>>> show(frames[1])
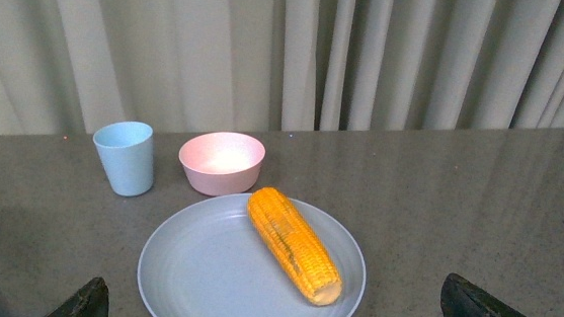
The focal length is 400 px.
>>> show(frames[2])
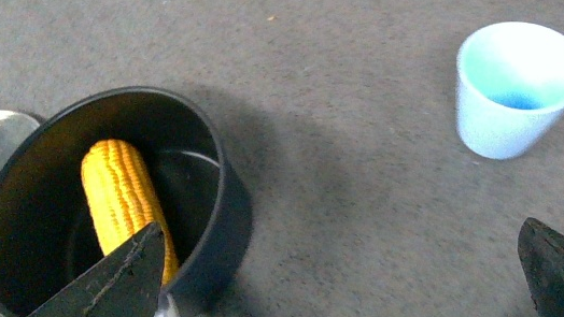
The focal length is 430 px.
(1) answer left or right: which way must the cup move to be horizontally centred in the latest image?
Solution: left
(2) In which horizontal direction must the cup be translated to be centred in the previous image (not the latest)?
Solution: right
